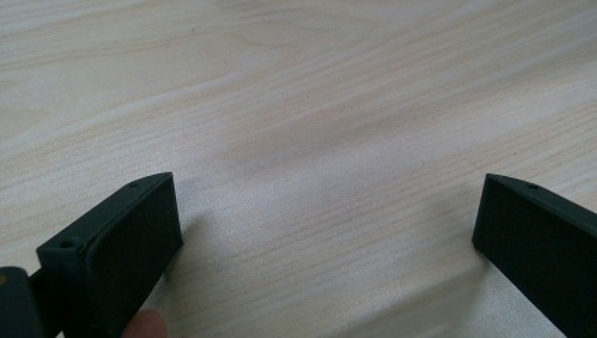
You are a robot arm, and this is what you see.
> I'd like to know which is nearer the camera: the spot at pixel 17,113 or the spot at pixel 21,17. Reply in plain English.
The spot at pixel 17,113, I think.
> What depth does the camera see the spot at pixel 93,269 at, in millimeters? Reply in plain English.
About 55 mm.
> What distance separates the spot at pixel 396,273 from the camera, in millimeters? Reply in plain English.
About 96 mm.
> From where this photo was taken, how far away is the spot at pixel 590,172, in millimeters? Reply in plain English.
The depth is 110 mm.
> What's the as-the-crow-flies distance from the spot at pixel 406,158 to the spot at pixel 396,273, in millimeters? Reply in plain English.
Estimated: 42 mm.
> what is distance of the spot at pixel 521,317 to the camera
In millimeters, please. Reply in plain English.
It's roughly 90 mm from the lens.
> More than 80 mm between the camera and the spot at pixel 406,158? (Y/N)
Y
